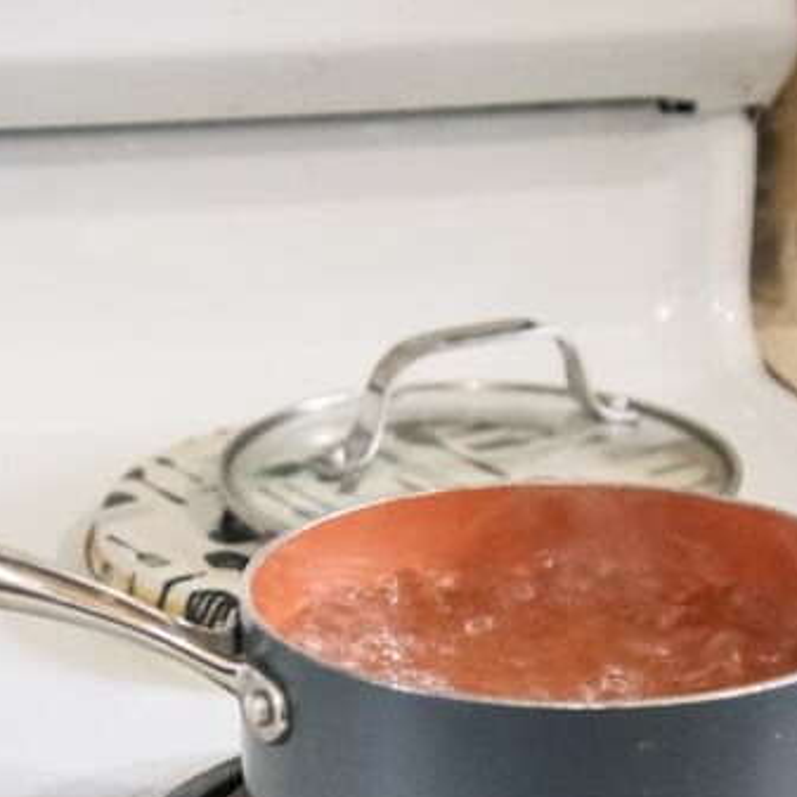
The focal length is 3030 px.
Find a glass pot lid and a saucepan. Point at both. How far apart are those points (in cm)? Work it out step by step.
Glass pot lid: pixel (462, 438), depth ≈ 107.7 cm
Saucepan: pixel (488, 701), depth ≈ 69.8 cm
Gap across the image ≈ 8.4 cm
Depth gap = 107.7 − 69.8 = 37.9 cm
Distance = √(gap across the image² + depth gap²) = √(8.4² + 37.9²) = 38.8 cm
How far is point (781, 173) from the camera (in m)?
1.270
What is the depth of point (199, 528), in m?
1.002
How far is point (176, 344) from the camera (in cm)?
115.7
